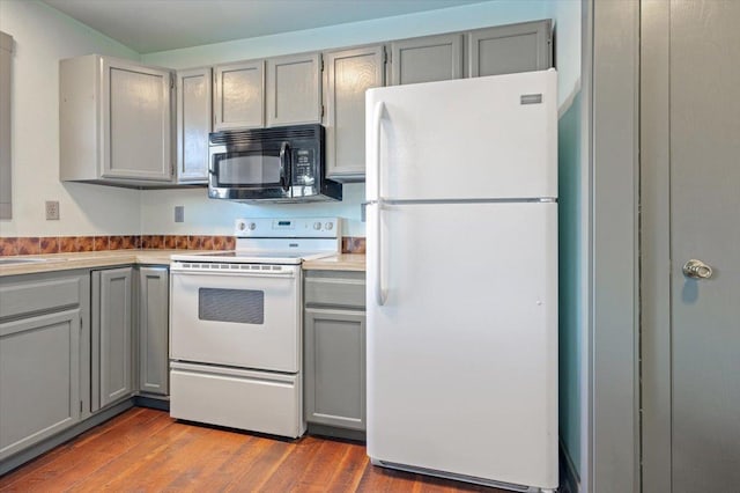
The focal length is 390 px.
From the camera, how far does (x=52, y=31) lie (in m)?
2.21

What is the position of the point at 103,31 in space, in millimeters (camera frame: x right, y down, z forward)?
(-1721, -1385, 2490)

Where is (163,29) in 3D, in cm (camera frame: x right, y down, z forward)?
(-132, -138, 246)

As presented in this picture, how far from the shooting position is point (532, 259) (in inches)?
54.9

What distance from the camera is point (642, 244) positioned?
1.21 m

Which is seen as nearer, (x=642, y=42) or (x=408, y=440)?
(x=642, y=42)

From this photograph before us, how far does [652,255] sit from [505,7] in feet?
5.63

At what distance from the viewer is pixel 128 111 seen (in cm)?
228

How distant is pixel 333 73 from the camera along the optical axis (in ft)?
7.00

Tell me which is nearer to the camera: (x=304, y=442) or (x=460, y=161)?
(x=460, y=161)

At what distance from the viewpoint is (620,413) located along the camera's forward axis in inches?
47.9

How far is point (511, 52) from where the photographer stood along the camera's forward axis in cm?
190

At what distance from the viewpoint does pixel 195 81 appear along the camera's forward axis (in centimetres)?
236

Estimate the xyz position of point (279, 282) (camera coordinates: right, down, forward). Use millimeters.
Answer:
(-430, 172, 1825)

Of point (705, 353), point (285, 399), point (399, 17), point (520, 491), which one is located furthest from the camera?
point (399, 17)

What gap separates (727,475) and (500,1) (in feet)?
7.74

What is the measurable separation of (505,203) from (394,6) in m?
1.53

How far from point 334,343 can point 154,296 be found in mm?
1056

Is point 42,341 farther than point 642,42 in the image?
Yes

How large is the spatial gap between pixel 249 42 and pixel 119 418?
95.9 inches

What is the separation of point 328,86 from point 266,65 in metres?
0.41

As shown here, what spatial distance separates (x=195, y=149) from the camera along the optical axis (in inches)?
93.7

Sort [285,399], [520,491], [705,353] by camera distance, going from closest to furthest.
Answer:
[705,353], [520,491], [285,399]
